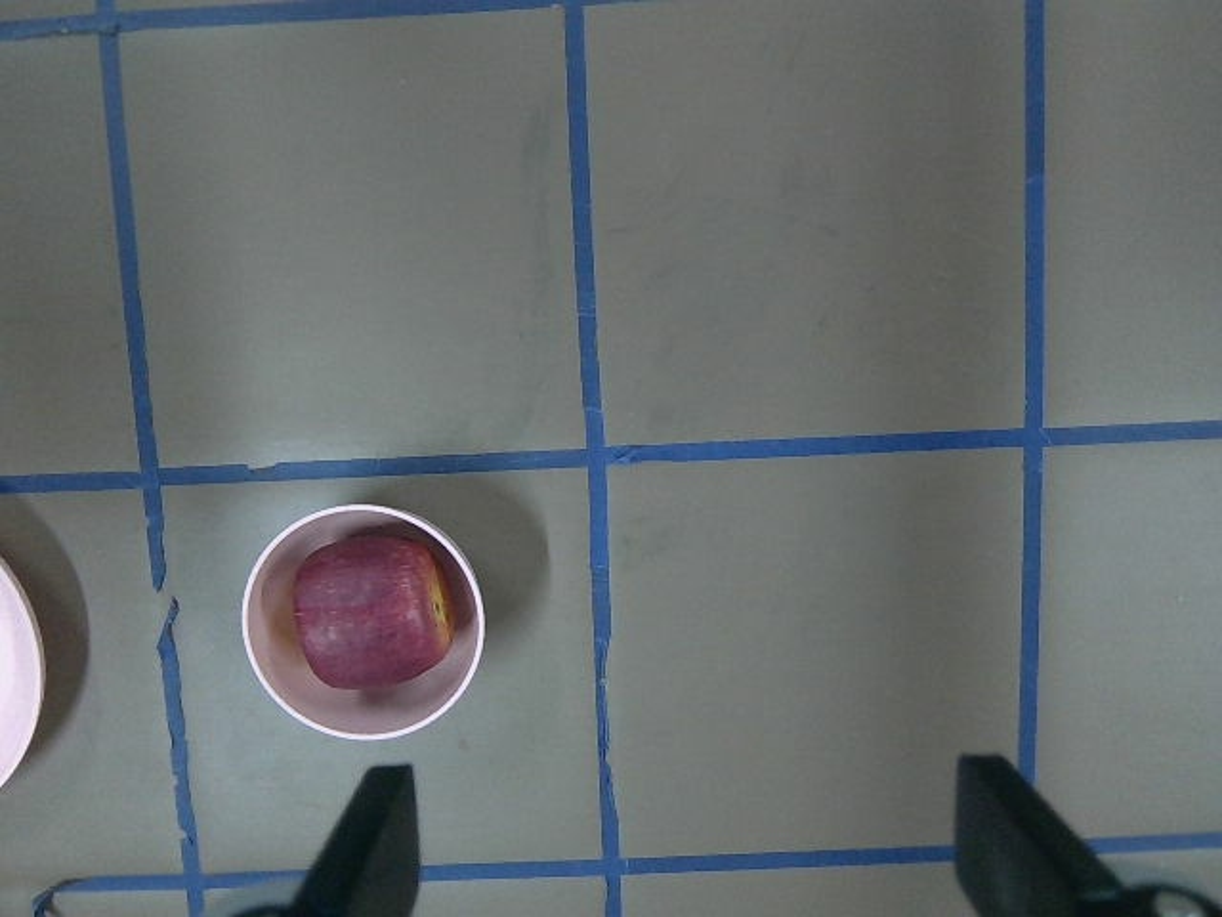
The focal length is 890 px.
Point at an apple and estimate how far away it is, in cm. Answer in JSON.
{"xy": [371, 602], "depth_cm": 42.3}
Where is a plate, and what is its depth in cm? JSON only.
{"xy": [23, 669], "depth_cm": 48.3}
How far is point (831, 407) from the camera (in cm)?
47.5
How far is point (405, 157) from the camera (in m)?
0.460
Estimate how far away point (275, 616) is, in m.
0.453
